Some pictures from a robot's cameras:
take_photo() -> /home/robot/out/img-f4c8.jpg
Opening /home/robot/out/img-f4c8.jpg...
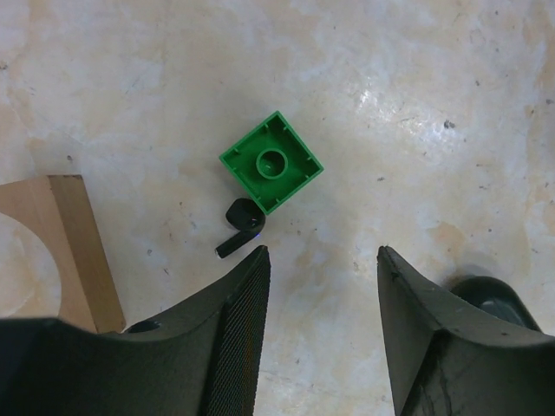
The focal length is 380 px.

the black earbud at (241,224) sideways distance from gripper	3.8 centimeters to the left
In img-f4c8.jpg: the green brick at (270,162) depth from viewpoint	16.3 centimeters
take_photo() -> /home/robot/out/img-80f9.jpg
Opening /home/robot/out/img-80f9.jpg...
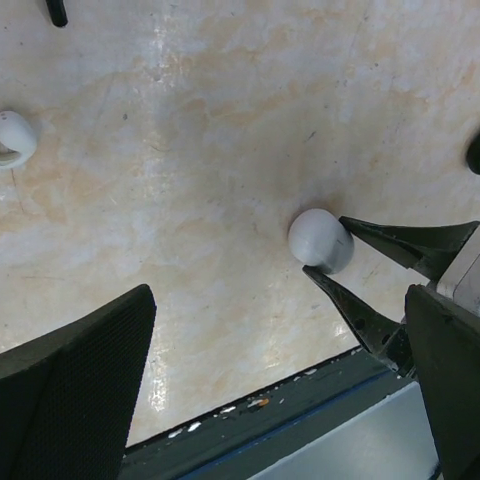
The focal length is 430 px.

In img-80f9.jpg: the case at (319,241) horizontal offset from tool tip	2.8 centimeters to the right
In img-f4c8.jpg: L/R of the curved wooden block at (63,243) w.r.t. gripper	left
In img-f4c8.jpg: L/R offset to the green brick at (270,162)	2.3 centimeters to the left
